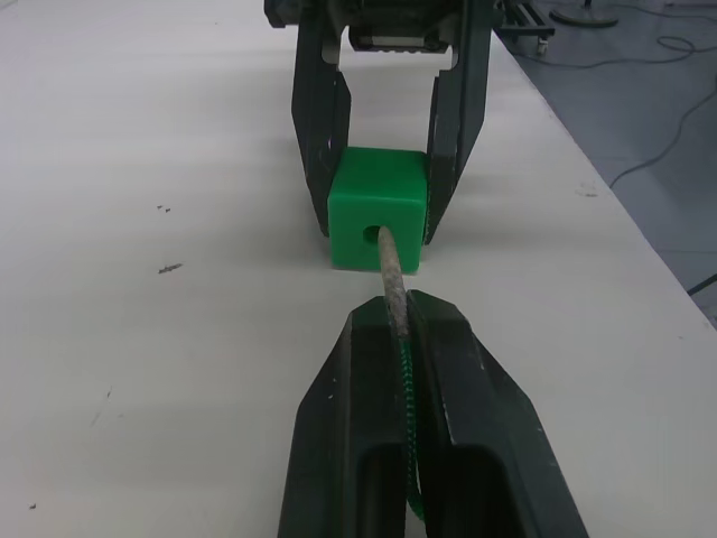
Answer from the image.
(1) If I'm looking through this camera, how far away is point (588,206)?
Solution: The camera is 17 centimetres from point (588,206).
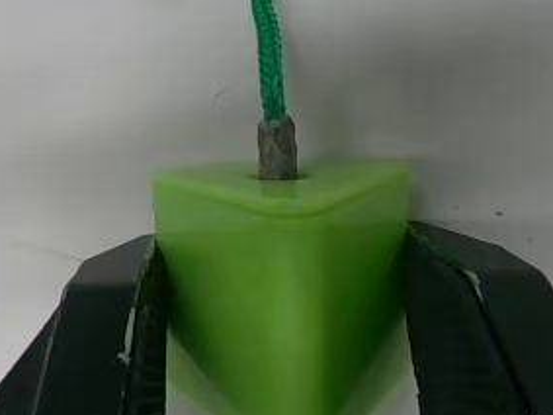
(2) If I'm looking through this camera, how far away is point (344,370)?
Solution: The camera is 8 centimetres from point (344,370).
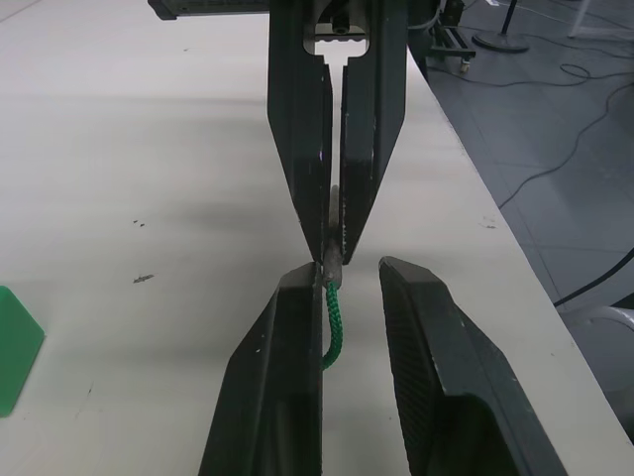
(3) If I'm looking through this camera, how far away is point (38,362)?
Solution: The camera is 13 centimetres from point (38,362).
